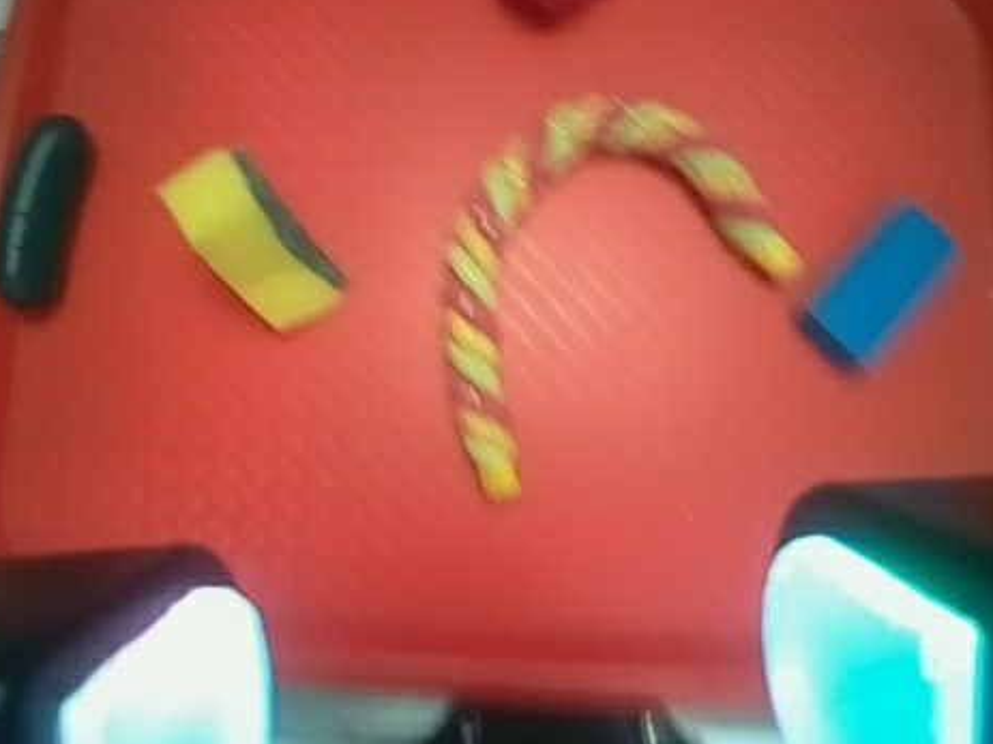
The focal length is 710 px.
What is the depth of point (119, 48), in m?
0.269
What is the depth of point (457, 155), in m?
0.264
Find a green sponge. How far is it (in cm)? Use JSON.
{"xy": [256, 239], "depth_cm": 21.4}
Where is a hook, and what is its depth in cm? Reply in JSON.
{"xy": [475, 269], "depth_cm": 25.1}
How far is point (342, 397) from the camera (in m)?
0.251
